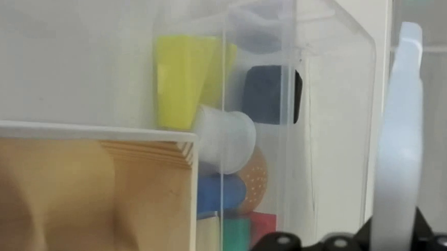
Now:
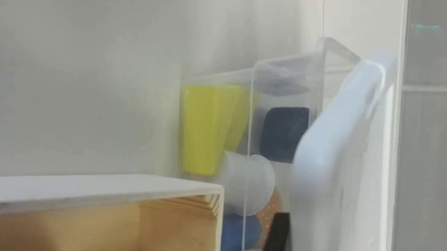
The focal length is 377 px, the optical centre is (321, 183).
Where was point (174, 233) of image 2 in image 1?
[150, 186]
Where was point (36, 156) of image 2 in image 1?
out of view
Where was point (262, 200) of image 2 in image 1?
[242, 159]
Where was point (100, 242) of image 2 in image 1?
[72, 194]
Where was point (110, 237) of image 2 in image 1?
[83, 190]
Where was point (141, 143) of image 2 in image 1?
[111, 95]
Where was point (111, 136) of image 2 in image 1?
[78, 85]
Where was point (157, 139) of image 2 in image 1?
[129, 92]
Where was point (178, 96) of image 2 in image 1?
[150, 48]
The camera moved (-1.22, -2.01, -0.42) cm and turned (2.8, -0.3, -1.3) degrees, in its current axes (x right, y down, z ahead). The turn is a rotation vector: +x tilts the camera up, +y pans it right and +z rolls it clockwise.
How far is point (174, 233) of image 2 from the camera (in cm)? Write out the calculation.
Same point in image 1: (150, 186)
Lens distortion: small
Without the rotation = (150, 186) rotated by (-2.8, 0.3, 1.3) degrees = (152, 201)
Disparity in y = 201 - 233 = -32 px
Pixels from centre = 201 - 183 = 18 px
Depth = (focal length · move down - pixels from centre · move ahead) / disparity = (377 · (-2.01) - 18 · (-0.42)) / (-32) = (-757.77 - (-7.56)) / (-32) = -750.21 / (-32) = 23.4 cm
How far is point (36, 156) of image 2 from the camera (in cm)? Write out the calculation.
Same point in image 1: out of view, so can't triangulate
Estimated depth ≈ 18.1 cm
